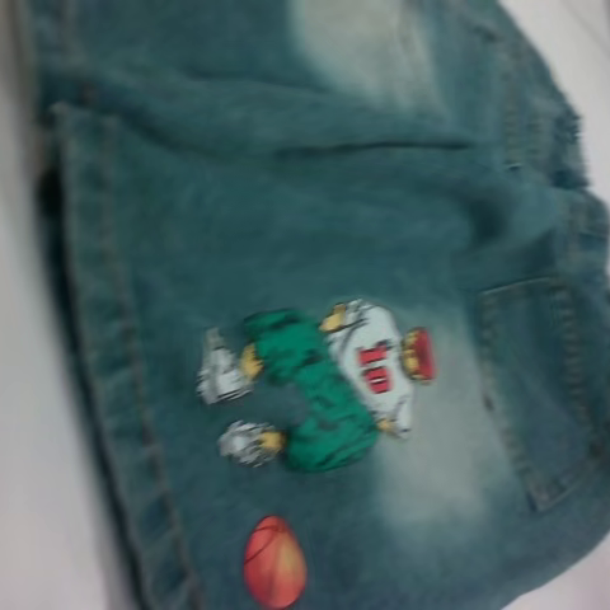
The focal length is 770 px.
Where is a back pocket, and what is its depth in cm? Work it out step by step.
Position in the image: (535, 399)
Opposite edges: (517, 284), (555, 502)
Size in the image = sqrt((555 - 517)**2 + (502 - 284)**2) = 221 px
Actual size ~ 11.9 cm
Distance from the camera = focal length * actual size / size in the image = 770 * 11.9 / 221 = 41.5 cm
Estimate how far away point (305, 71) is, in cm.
32.0
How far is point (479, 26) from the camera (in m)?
0.48
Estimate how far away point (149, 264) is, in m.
0.22
